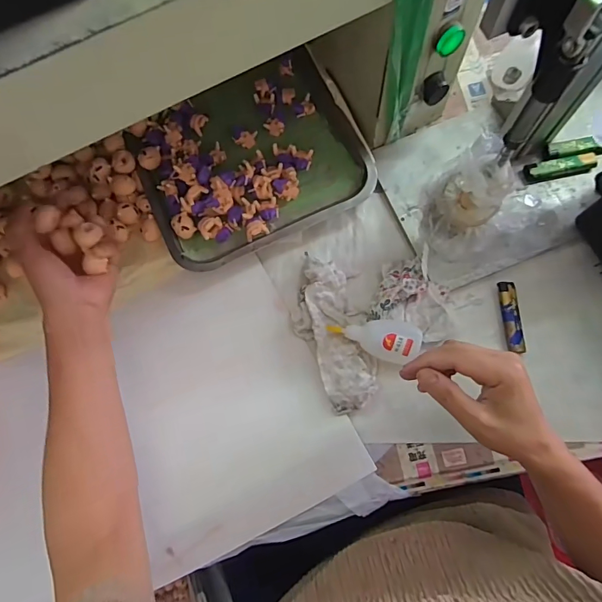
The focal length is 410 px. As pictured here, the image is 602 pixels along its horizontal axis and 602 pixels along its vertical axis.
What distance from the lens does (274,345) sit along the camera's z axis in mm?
481

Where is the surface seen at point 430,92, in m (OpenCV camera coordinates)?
(0.141, -0.227, 0.448)

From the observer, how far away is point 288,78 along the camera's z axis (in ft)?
1.798

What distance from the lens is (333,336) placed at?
45.4 cm

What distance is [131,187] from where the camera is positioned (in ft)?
1.633

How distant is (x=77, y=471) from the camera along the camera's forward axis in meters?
0.357

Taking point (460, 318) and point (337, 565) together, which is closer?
point (337, 565)

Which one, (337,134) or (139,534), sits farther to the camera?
(337,134)

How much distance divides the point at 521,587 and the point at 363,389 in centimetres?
20.8

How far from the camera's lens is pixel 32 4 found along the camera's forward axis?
9.71 inches

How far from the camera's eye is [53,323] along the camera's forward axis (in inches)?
15.30

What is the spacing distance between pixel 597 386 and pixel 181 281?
0.478 metres

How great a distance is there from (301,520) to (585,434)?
0.314m

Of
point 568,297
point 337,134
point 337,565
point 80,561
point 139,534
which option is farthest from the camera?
point 337,134

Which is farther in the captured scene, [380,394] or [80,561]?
[380,394]

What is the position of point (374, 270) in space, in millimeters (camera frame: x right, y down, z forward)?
(87, -36, 490)

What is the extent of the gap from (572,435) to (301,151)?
0.443 meters

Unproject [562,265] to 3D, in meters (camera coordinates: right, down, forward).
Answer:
(0.301, -0.041, 0.477)

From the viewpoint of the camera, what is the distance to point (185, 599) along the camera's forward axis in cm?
82.8

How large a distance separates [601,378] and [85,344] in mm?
532

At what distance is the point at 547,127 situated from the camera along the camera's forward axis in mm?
462

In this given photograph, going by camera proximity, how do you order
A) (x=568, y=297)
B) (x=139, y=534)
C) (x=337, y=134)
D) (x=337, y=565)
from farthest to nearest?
(x=337, y=134) > (x=568, y=297) > (x=337, y=565) > (x=139, y=534)

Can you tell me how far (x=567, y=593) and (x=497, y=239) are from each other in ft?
1.083
